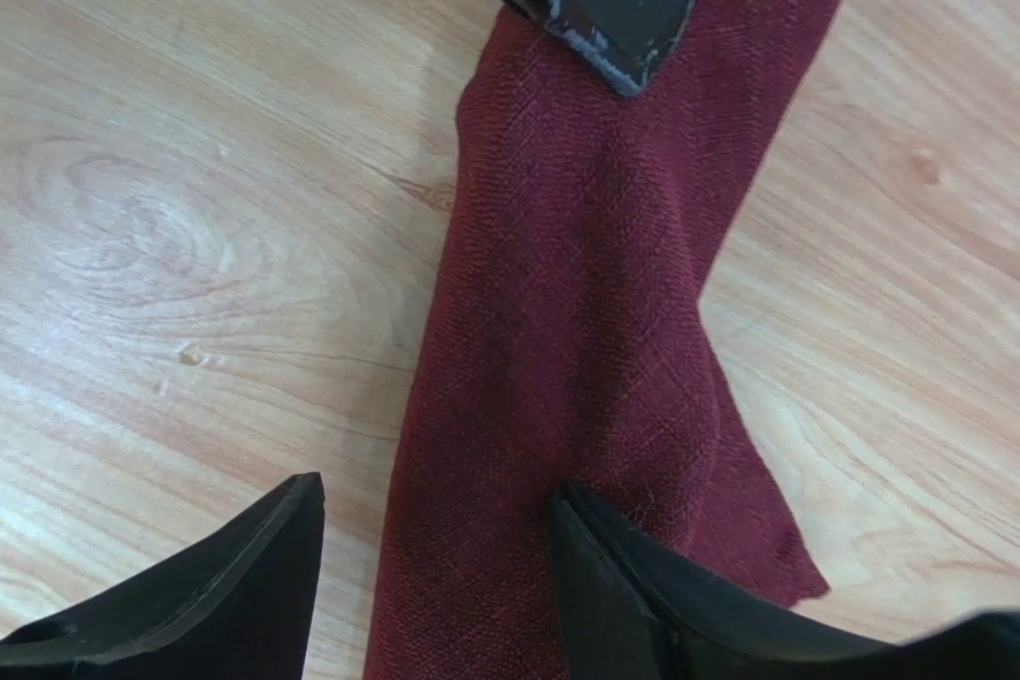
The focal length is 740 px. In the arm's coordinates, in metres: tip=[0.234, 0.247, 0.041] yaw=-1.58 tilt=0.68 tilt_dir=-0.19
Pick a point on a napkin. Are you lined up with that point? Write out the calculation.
Napkin: pixel (575, 276)
Where the gripper would land if lowered straight down: (431, 488)
Error right in the picture ≈ 0.031 m
Error up in the picture ≈ 0.043 m
Picture right, in the arm's axes = (cos(yaw), sin(yaw)) = (cos(-1.58), sin(-1.58)) = (-0.009, -1.000)
Picture up, in the arm's axes = (-sin(yaw), cos(yaw)) = (1.000, -0.009)
Move = error right · picture right + error up · picture up = 0.031 · (-0.009, -1.000) + 0.043 · (1.000, -0.009) = (0.043, -0.031) m
Goal = tip + move = (0.234, 0.247) + (0.043, -0.031) = (0.277, 0.216) m
Distance to move = √(0.043² + (-0.031)²) = 0.053 m
Lined up (within 0.02 m)? 0.053 ≥ 0.02, so no
